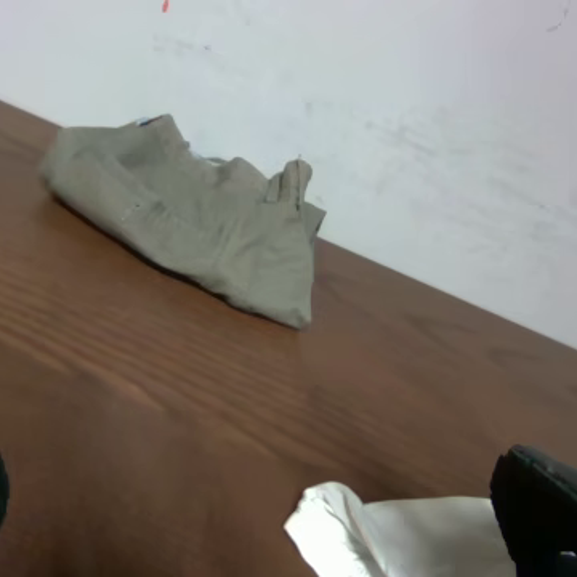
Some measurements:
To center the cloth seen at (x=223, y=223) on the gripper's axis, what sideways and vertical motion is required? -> left by 2.7 centimetres, down by 7.8 centimetres
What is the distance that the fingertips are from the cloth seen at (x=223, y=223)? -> approx 37.9 centimetres
